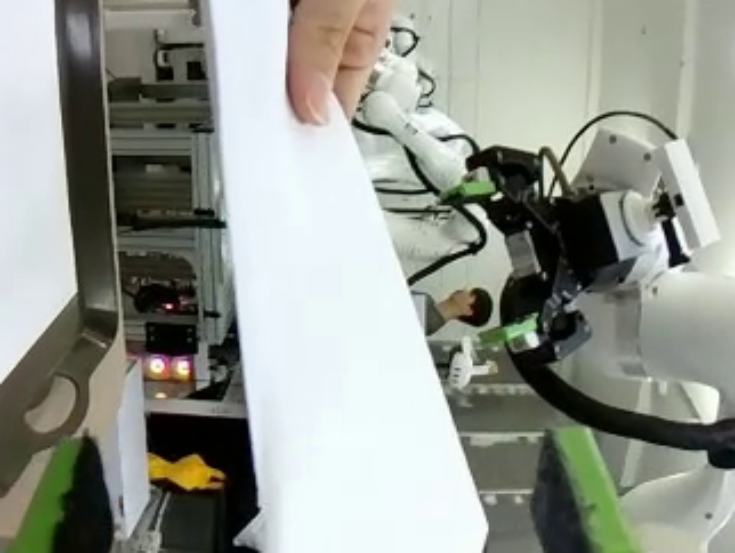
At what distance from the camera does the spot at pixel 26,325 appear, in m? Just the number.
=> 0.62
Nearer to camera: the spot at pixel 190,113, or the spot at pixel 711,30?
=> spot at pixel 190,113
From the spot at pixel 190,113, how far is the spot at pixel 67,174, in m? Just the number.
=> 1.75
i need the depth for the spot at pixel 67,174
Report lengths in m. Just the number.
=> 0.68
